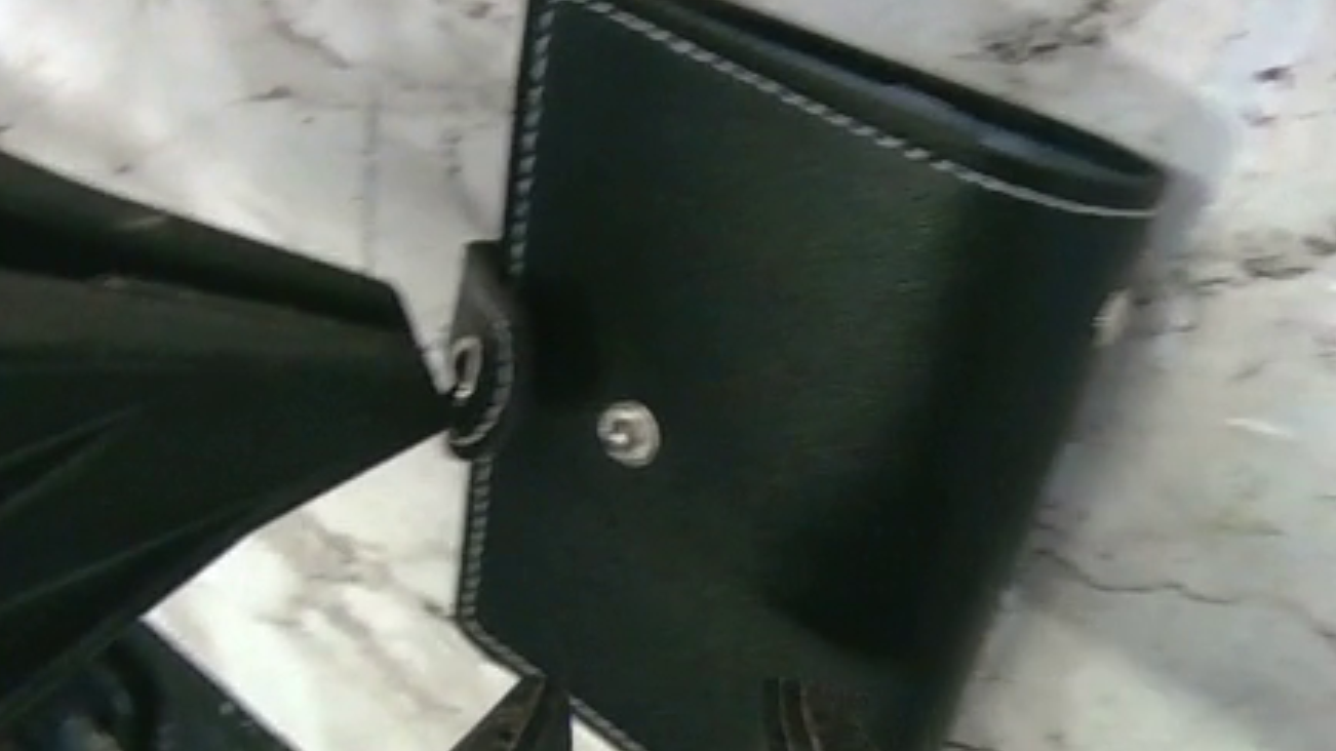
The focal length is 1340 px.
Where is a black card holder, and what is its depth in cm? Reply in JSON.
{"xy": [798, 281], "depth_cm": 15.0}
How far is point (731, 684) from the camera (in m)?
0.179
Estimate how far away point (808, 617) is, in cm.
16.8
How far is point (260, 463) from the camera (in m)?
0.159
